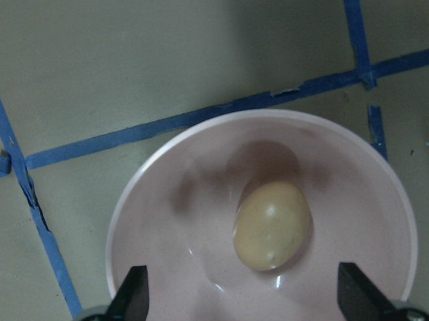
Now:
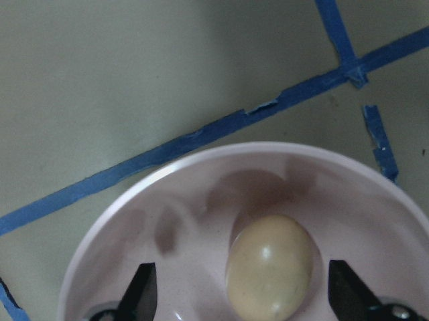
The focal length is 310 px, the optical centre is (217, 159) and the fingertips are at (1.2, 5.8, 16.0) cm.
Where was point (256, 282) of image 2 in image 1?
[261, 230]
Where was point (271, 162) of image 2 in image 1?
[287, 134]
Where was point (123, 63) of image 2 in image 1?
[176, 35]
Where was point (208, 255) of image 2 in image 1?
[219, 209]
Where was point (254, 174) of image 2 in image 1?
[269, 144]
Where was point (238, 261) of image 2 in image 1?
[247, 212]
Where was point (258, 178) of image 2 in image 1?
[272, 149]
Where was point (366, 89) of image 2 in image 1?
[374, 92]
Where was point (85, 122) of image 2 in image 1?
[135, 79]
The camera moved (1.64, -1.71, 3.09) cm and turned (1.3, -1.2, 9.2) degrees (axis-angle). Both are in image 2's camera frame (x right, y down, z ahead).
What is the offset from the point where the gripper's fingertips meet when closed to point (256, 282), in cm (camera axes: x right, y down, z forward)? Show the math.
Match in image 1: (261, 230)
Lens distortion: small
Without the rotation = (261, 230) rotated by (-1.3, 1.2, -9.2) degrees = (279, 229)
Shift in y = 229 − 282 = -53 px
Pixels from centre = 229 − 159 = 70 px
Depth = (focal length × move down − pixels from centre × move ahead) ÷ shift = (310 × (-1.71) − 70 × 3.09) ÷ (-53) = (-530.1 − 216.3) ÷ (-53) = -746.4 ÷ (-53) = 14.1 cm
Right of the camera = (x − centre x) × depth ÷ focal length = (256 − 217) × 14.1 ÷ 310 = 1.8 cm
Down from the camera = (y − centre y) × depth ÷ focal length = (282 − 159) × 14.1 ÷ 310 = 5.6 cm
Offset = (right, down, depth) − fingertips = (1.8, 5.6, 14.1) − (1.2, 5.8, 16.0) = (0.6, -0.2, -1.9) cm
If I closed now, would that point be between the fingertips? yes
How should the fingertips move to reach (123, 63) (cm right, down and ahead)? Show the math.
Match in image 1: (176, 35)
Lens distortion: small
Without the rotation = (176, 35) rotated by (-1.3, 1.2, -9.2) degrees = (164, 51)
Shift in x = 164 − 123 = 41 px
Pixels from centre = 164 − 217 = -53 px
Depth = (focal length × move right − pixels from centre × move ahead) ÷ shift = (310 × 1.64 − (-53) × 3.09) ÷ 41 = (508.4 − (-163.77)) ÷ 41 = 672.17 ÷ 41 = 16.4 cm
Right of the camera = (x − centre x) × depth ÷ focal length = (123 − 217) × 16.4 ÷ 310 = -5.0 cm
Down from the camera = (y − centre y) × depth ÷ focal length = (63 − 159) × 16.4 ÷ 310 = -5.1 cm
Offset = (right, down, depth) − fingertips = (-5.0, -5.1, 16.4) − (1.2, 5.8, 16.0) = (-6.2, -10.9, 0.4) cm
If I closed now, would that point be between the fingertips? no
